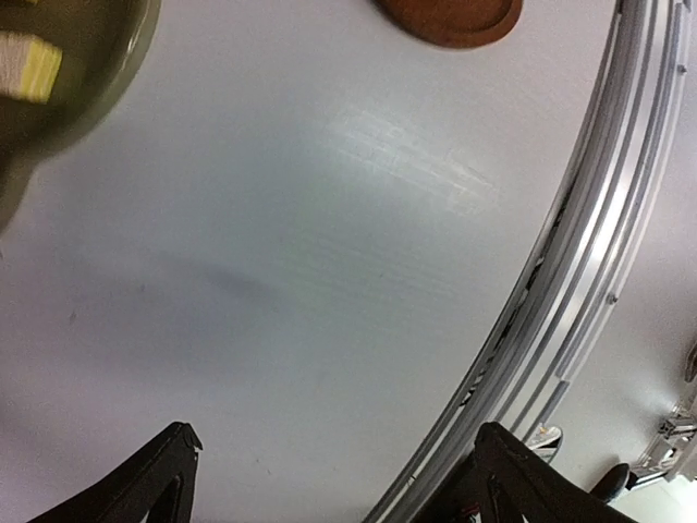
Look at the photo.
depth of point (448, 433) ... 11 inches
point (559, 284) depth from viewpoint ... 10 inches
depth to point (399, 415) ... 10 inches
point (46, 430) camera depth ... 8 inches
nearer to lens (point (433, 236) / point (107, 266)) ... point (107, 266)
point (341, 353) distance from lens ... 9 inches
